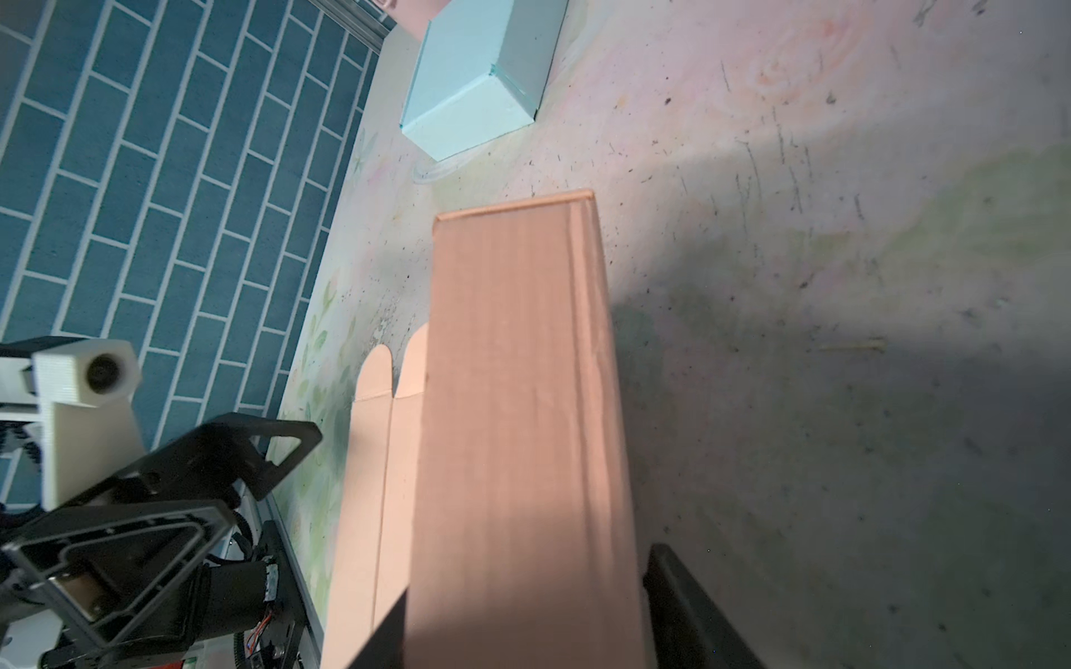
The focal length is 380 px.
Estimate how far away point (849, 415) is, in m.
0.12
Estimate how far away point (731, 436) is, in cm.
13.8
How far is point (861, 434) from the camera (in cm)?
11.3
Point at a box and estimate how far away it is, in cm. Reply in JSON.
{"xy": [522, 567], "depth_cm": 6.2}
